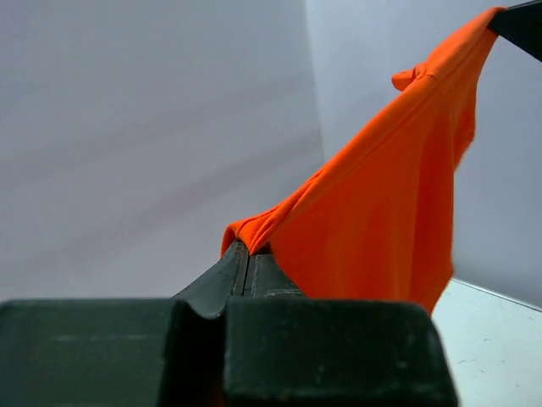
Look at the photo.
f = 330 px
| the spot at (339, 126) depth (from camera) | 105 cm. |
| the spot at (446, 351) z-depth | 70 cm. |
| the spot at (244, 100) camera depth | 90 cm. |
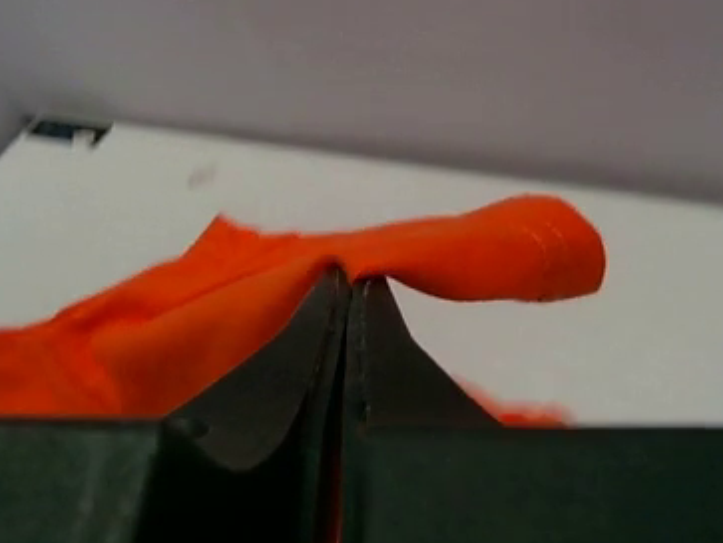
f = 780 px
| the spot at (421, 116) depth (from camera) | 66 cm. |
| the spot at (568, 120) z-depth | 60 cm. |
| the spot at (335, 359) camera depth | 10 cm. |
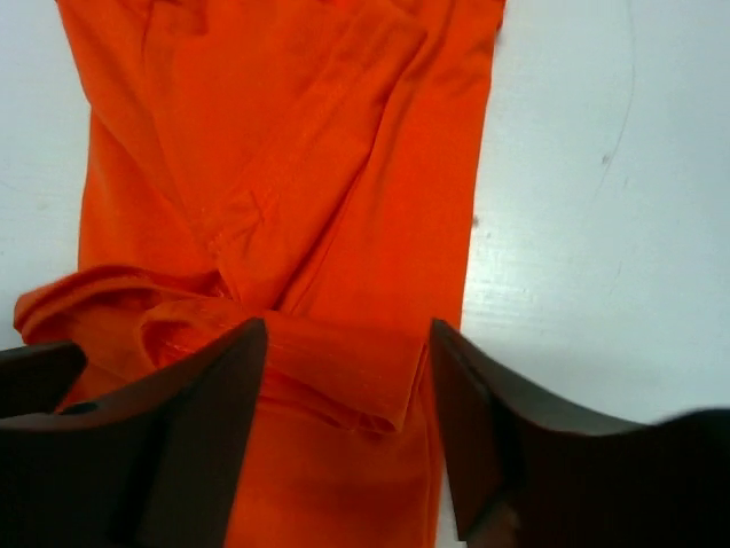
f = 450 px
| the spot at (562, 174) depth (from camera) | 23 cm. |
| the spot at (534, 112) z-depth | 23 cm. |
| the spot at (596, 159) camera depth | 23 cm. |
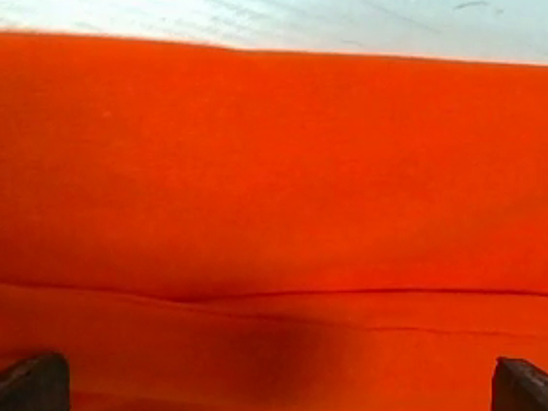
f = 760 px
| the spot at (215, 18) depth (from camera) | 19 cm. |
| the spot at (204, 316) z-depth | 19 cm. |
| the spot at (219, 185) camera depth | 18 cm. |
